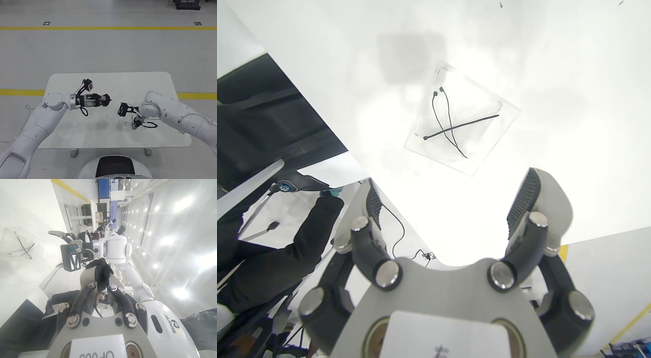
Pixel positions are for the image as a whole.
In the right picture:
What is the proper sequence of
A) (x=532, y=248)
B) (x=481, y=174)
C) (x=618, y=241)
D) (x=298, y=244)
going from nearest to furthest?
(x=532, y=248) < (x=481, y=174) < (x=298, y=244) < (x=618, y=241)

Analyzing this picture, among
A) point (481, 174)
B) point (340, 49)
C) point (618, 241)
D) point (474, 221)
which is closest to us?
point (340, 49)

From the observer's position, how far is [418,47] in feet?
0.51

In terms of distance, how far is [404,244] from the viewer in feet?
4.83

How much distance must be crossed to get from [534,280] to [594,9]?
249.4 centimetres

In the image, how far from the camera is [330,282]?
2.63 inches

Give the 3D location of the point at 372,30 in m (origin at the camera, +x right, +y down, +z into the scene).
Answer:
(-0.074, -0.135, 0.149)

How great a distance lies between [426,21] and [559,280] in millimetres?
218

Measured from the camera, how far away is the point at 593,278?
6.047 ft

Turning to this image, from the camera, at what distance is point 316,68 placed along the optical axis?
0.538ft

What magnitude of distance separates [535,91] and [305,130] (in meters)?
0.66

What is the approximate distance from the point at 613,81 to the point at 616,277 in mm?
2880

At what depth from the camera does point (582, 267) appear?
1.71 metres

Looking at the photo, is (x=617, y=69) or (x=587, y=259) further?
(x=587, y=259)

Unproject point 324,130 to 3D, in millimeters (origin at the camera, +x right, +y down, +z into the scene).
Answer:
(-417, -124, 516)

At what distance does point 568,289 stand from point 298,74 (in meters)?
0.28

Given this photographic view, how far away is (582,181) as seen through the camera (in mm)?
250

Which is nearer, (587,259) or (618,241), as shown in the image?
(618,241)

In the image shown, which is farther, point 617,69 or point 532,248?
point 617,69

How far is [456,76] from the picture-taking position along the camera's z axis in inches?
6.70

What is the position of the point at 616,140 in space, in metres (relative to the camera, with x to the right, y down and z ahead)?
(0.238, -0.038, 0.212)

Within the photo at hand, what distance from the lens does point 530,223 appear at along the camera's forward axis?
7.2cm

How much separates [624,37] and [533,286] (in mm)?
2641
